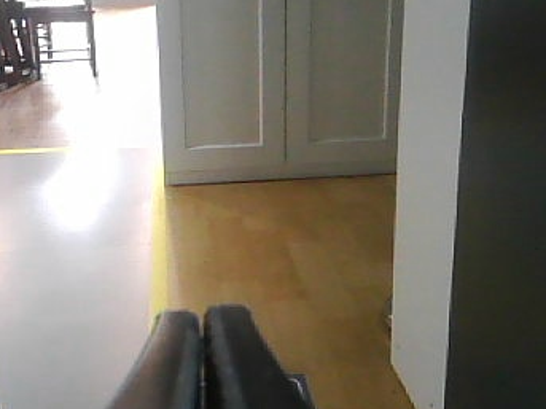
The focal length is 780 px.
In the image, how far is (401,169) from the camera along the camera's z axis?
156.8 centimetres

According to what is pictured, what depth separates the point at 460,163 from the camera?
3.873ft

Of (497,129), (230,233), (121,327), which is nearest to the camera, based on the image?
(497,129)

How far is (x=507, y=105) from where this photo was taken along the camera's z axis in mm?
1000

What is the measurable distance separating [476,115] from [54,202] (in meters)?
1.689

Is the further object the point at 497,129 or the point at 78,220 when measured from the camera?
the point at 78,220

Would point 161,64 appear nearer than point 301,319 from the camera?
No

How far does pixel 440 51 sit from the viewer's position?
1303 mm

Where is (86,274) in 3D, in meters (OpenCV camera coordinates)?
(-0.483, 0.183, 2.017)

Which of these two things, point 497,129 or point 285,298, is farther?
point 285,298

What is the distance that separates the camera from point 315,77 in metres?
2.508

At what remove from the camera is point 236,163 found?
257.0 centimetres

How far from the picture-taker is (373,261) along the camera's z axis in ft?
6.867

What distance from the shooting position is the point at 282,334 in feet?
5.842

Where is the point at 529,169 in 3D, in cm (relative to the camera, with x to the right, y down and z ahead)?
(29.9, -4.2, 96.7)

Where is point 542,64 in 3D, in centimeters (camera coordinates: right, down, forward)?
(29.6, -15.6, 90.5)

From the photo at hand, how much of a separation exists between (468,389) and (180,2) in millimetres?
1541

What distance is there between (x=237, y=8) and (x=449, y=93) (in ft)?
4.125

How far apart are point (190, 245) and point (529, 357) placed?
4.150ft

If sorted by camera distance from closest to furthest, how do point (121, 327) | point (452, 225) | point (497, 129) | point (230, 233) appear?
point (497, 129)
point (452, 225)
point (121, 327)
point (230, 233)

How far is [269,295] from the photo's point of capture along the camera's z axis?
1.933 m

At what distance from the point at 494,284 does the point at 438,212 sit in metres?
0.293

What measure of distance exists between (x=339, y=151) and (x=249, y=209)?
1.321 ft
